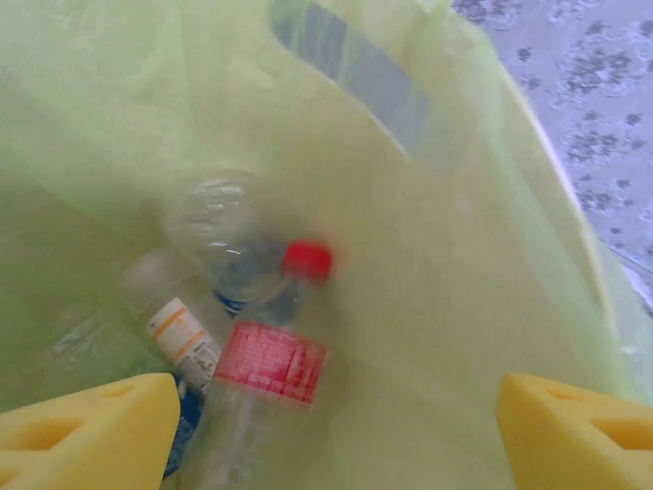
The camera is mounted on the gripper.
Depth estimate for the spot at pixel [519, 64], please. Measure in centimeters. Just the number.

36.3

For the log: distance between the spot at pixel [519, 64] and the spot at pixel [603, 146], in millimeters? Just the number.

123

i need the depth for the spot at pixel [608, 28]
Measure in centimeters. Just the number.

30.8

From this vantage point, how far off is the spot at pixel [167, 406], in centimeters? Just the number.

9.0

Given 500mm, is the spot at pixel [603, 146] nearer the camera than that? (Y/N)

Y.

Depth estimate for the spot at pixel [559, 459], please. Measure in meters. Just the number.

0.069

